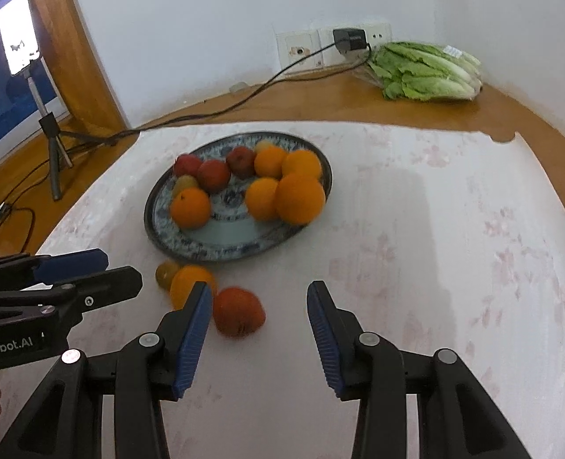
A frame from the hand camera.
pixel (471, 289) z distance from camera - 153 mm.
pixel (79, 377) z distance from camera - 51 mm.
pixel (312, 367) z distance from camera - 145 mm.
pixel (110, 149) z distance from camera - 417 mm.
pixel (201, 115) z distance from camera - 406 mm.
